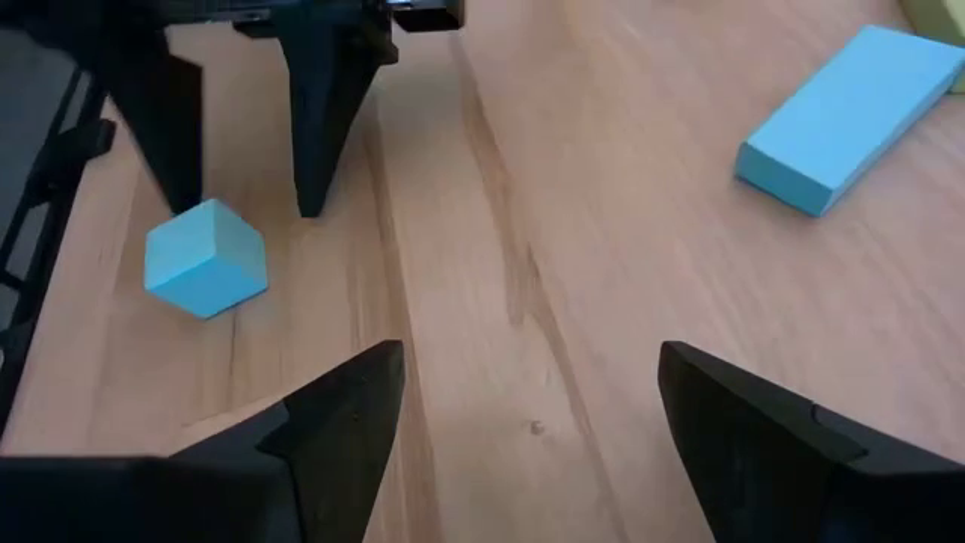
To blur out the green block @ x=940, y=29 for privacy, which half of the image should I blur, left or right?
right

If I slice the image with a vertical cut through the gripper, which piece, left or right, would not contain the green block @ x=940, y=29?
left

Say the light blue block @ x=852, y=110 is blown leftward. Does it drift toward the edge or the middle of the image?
the middle

